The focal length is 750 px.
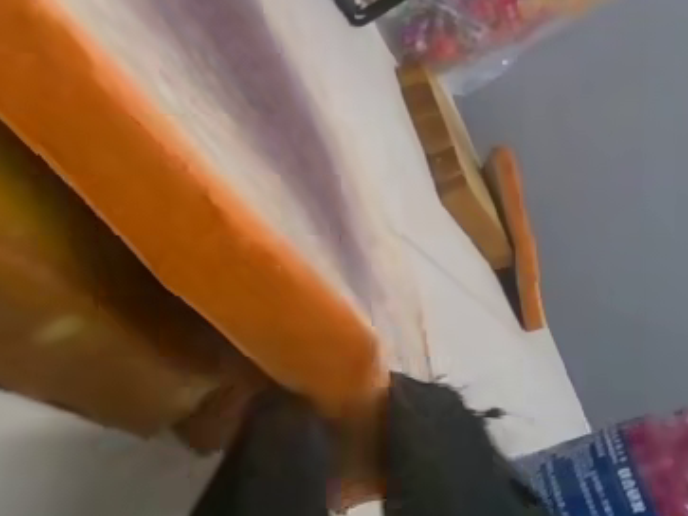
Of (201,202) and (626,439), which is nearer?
(201,202)

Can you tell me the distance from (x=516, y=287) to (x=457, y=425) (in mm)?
490

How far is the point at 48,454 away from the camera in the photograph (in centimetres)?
8.6

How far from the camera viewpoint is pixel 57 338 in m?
0.075

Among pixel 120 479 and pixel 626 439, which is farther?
pixel 626 439

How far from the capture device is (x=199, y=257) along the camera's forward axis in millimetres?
75

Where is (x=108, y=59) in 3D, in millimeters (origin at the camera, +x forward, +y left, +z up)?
(65, 20, 17)

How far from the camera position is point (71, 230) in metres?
0.072

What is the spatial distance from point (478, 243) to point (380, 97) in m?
0.140

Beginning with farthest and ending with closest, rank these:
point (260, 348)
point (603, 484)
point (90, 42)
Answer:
1. point (603, 484)
2. point (260, 348)
3. point (90, 42)

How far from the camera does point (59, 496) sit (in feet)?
0.287

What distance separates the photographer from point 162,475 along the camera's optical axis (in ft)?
0.340

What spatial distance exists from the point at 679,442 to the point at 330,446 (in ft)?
0.634

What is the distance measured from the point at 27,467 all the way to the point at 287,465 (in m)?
0.033

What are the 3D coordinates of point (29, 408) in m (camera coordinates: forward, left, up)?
(0.084, 0.037, -0.018)

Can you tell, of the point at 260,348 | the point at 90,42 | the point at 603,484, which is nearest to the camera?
the point at 90,42

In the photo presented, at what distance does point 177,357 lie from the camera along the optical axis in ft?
0.275

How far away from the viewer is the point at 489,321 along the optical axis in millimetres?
443

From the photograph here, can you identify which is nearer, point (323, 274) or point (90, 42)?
point (90, 42)

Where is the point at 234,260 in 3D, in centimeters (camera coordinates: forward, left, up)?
(7.6, 1.1, 0.0)

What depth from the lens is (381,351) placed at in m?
0.093

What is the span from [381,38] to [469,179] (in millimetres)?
128
